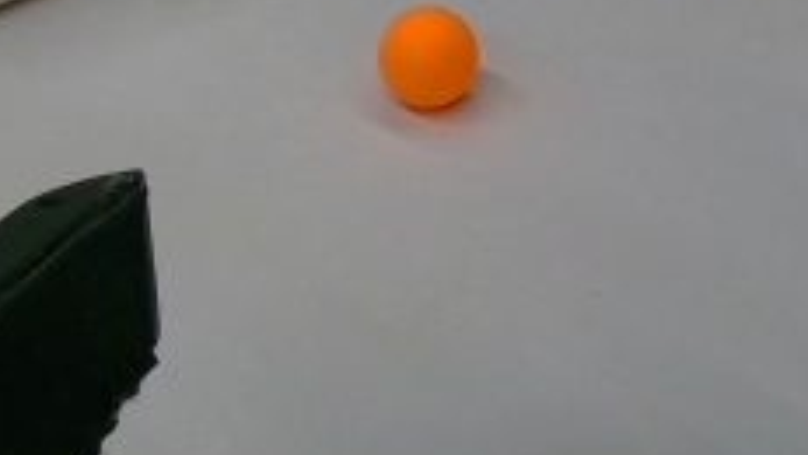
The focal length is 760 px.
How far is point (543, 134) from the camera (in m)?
0.292
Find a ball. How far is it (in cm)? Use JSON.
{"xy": [428, 54], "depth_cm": 28.7}
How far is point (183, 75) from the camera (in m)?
0.339
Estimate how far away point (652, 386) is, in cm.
20.3
